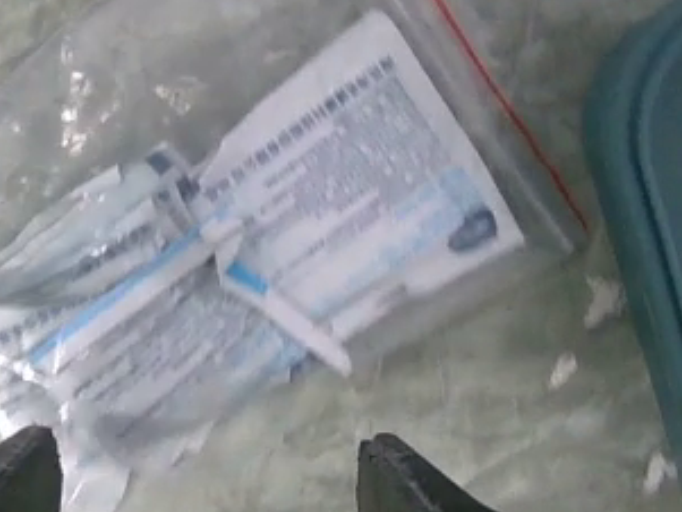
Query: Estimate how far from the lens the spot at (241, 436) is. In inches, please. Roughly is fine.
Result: The camera is separated from the spot at (241, 436) by 7 inches.
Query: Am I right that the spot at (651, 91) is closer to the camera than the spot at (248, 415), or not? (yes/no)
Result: yes
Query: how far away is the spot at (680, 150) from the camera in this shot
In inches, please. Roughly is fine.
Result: The distance from the camera to the spot at (680, 150) is 7 inches.
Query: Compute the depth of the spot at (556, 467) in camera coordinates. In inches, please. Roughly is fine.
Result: Along the camera's viewing axis, the spot at (556, 467) is 7 inches out.
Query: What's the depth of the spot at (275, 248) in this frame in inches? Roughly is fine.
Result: The z-distance from the camera to the spot at (275, 248) is 7 inches.
